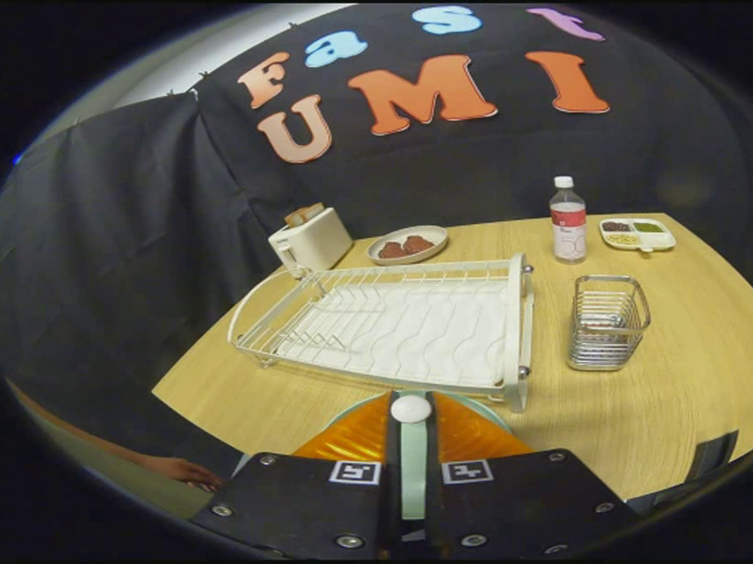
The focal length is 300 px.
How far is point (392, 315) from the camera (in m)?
0.488
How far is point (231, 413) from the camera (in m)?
0.385
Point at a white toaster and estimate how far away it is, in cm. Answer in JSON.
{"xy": [311, 244], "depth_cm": 69.4}
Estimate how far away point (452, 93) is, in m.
0.605
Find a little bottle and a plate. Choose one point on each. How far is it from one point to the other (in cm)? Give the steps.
Little bottle: at (566, 206), depth ≈ 41.3 cm
Plate: at (433, 233), depth ≈ 73.6 cm
Difference in the image plane ≈ 18.8 cm
Depth difference = 73.6 - 41.3 = 32.3 cm
Distance = √(difference in the image plane² + depth difference²) = √(18.8² + 32.3²) = 37.4 cm
